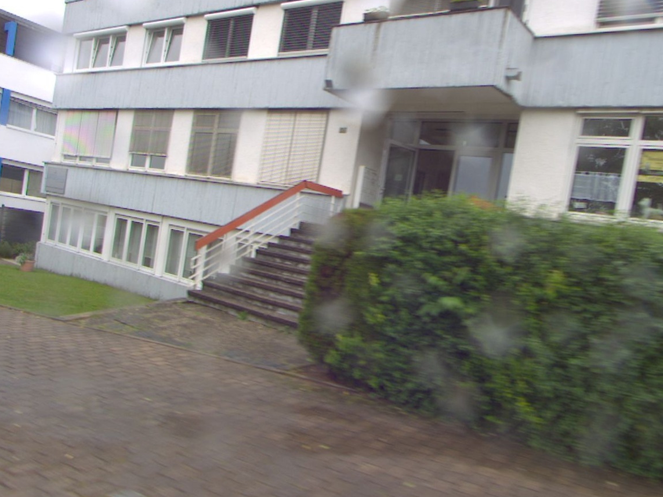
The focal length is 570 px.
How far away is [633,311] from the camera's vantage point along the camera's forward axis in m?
4.80

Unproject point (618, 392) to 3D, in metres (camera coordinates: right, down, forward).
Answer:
(2.42, 1.17, 4.69)

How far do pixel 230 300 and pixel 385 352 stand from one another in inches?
181

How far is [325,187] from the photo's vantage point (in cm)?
1310

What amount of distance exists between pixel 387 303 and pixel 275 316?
138 inches

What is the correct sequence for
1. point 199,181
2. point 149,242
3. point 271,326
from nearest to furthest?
point 271,326, point 199,181, point 149,242

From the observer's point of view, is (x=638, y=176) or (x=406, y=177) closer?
(x=638, y=176)

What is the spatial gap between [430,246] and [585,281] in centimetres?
152

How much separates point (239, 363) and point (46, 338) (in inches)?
100

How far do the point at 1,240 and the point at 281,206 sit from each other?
56.6ft

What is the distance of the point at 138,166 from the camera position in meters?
20.5

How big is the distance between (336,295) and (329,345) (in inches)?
22.3

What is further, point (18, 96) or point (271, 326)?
point (18, 96)

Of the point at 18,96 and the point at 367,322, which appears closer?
the point at 367,322

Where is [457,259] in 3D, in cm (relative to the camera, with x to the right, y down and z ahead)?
(125, 10, 564)

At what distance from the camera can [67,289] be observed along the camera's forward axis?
16094 mm

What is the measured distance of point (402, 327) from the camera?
5.82m

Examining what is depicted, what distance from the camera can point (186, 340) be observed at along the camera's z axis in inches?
314

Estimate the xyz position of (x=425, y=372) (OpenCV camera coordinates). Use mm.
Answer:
(958, 1215, 5731)

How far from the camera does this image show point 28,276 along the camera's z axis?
18050 millimetres

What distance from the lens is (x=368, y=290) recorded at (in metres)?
6.09

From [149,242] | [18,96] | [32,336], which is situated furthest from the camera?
[18,96]

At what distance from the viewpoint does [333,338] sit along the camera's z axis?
6.31 metres
